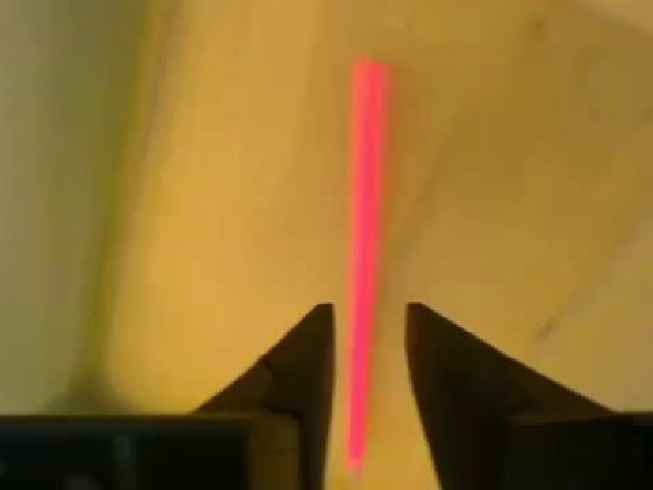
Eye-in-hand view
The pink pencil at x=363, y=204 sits 0.06 m from the gripper's fingertips.
